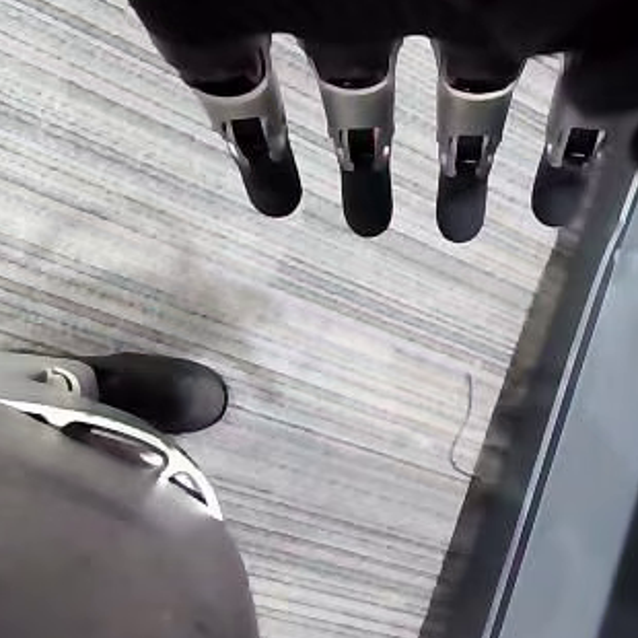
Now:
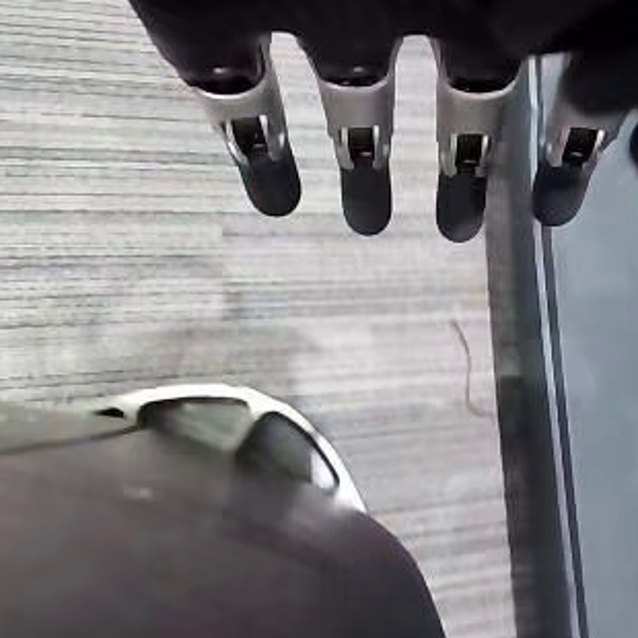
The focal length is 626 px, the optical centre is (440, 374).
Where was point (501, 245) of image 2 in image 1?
[538, 327]
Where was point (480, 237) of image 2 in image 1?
[524, 312]
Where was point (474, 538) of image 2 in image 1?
[403, 580]
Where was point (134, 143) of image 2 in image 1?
hidden
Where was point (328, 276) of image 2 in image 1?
[377, 288]
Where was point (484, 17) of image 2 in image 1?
on the gripper
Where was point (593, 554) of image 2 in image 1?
out of view
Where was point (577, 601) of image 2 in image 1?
out of view
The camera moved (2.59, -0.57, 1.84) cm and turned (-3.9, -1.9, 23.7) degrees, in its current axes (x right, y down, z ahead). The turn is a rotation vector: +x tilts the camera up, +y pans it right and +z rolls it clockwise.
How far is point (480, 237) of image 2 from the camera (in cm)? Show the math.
Match in image 1: (524, 312)
Lens distortion: small
Corrected for the turn = (524, 312) rotated by (3.9, 1.9, -23.7) degrees = (504, 236)
Parallax in x = 504 - 480 = 24 px
Pixels from centre = 504 - 440 = 64 px
Depth = (focal length * move right - pixels from centre * move ahead) / parallax = (626 * 2.59 - 64 * 1.84) / 24 = (1621.34 - 117.76) / 24 = 1503.58 / 24 = 62.6 cm
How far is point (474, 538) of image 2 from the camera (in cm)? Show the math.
Match in image 1: (403, 580)
Lens distortion: small
Corrected for the turn = (403, 580) rotated by (3.9, 1.9, -23.7) degrees = (499, 528)
Parallax in x = 499 - 474 = 25 px
Pixels from centre = 499 - 440 = 59 px
Depth = (focal length * move right - pixels from centre * move ahead) / parallax = (626 * 2.59 - 59 * 1.84) / 25 = (1621.34 - 108.56) / 25 = 1512.78 / 25 = 60.5 cm
